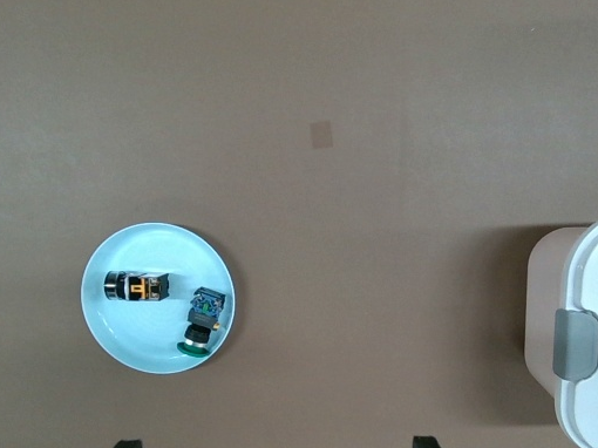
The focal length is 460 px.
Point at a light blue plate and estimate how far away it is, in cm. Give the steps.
Position in the image: (140, 333)
Endpoints: (81, 298), (233, 298)
Size in pixels = 233 − 81 = 152 px
True size ≈ 18.4 cm
Depth = focal length × true size ÷ size in pixels = 460 × 18.4 ÷ 152 = 55.7 cm
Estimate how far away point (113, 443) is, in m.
0.59
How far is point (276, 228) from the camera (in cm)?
54.7
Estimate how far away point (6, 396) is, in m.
0.58
